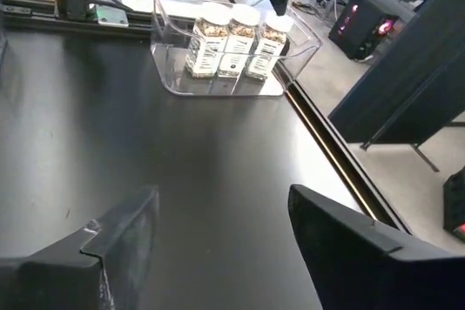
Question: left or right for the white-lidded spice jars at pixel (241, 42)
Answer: Right.

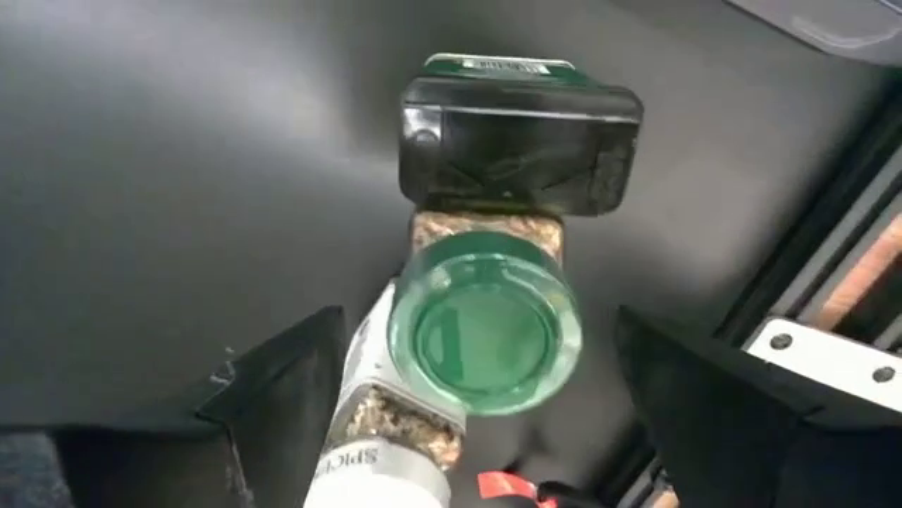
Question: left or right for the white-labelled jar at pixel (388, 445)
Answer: Left.

